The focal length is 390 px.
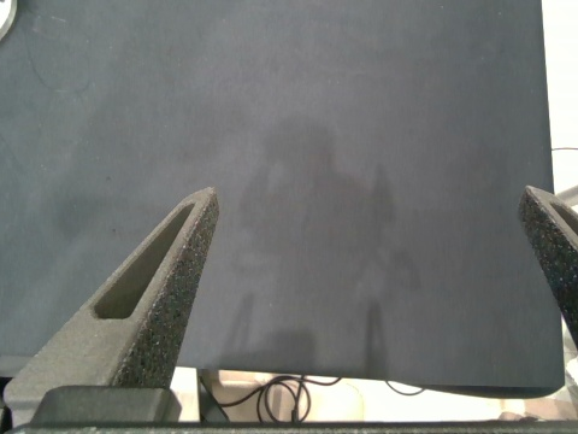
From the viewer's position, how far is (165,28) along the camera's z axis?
0.379 m

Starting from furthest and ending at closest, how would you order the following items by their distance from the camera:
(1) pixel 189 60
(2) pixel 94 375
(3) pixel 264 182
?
(1) pixel 189 60 > (3) pixel 264 182 > (2) pixel 94 375

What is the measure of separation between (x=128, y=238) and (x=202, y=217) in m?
0.240

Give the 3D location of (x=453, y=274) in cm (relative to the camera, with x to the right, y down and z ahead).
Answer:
(14.8, 5.2, 33.9)

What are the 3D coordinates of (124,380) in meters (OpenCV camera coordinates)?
(-0.029, 0.029, 0.073)

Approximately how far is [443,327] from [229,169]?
0.232 m

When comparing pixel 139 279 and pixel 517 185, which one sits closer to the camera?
pixel 139 279

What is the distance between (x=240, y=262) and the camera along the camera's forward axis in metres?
0.331

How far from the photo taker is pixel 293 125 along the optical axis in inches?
14.30

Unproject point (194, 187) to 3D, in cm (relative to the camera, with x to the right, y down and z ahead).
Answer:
(-7.9, -2.5, 34.4)

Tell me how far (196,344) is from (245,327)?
3.8cm

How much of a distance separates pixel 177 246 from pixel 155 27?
346 mm

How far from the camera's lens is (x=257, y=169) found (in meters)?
0.351

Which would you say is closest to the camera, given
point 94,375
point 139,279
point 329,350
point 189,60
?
point 94,375

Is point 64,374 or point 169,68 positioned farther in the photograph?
point 169,68

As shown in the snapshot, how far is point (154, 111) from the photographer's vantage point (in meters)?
0.358

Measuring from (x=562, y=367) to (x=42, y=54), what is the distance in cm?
53.7

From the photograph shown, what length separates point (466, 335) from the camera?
0.326 metres

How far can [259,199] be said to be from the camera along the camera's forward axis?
345 millimetres

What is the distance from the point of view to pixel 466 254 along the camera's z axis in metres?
0.344

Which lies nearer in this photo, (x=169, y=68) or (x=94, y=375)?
(x=94, y=375)

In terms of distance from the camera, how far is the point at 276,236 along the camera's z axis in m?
0.338

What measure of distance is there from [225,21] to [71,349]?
0.376m
